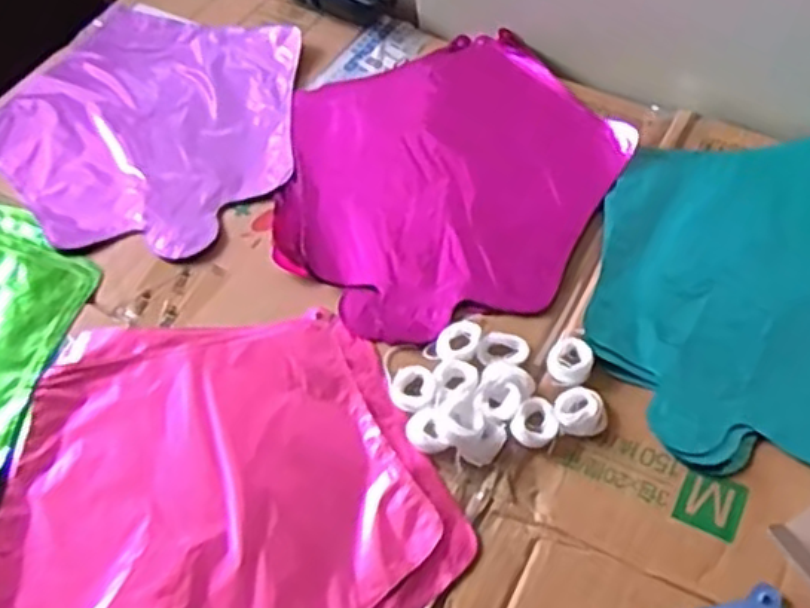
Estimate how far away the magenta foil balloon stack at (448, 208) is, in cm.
59.8
